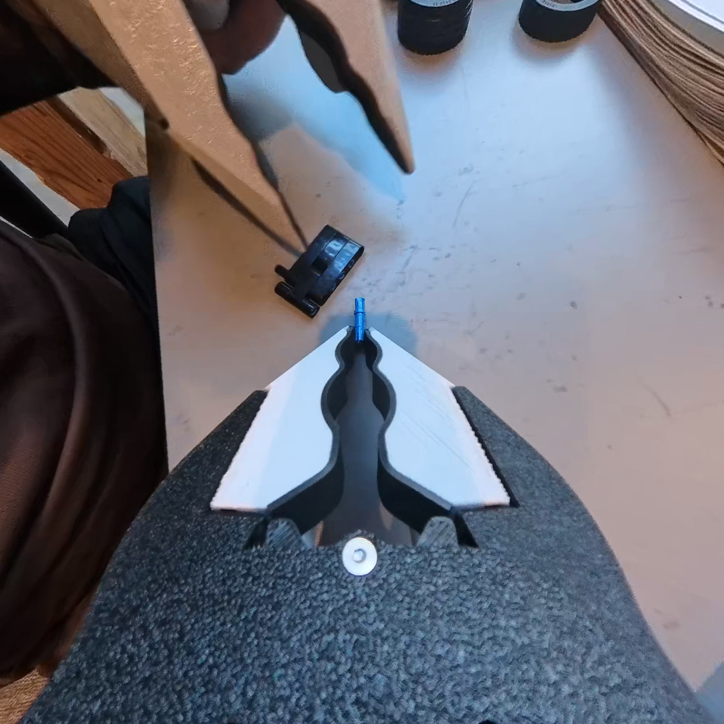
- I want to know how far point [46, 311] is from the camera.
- The camera is 17.6 centimetres from point [46, 311].
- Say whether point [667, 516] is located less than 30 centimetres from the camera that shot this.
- yep
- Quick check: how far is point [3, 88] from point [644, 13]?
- It's about 39.7 centimetres.
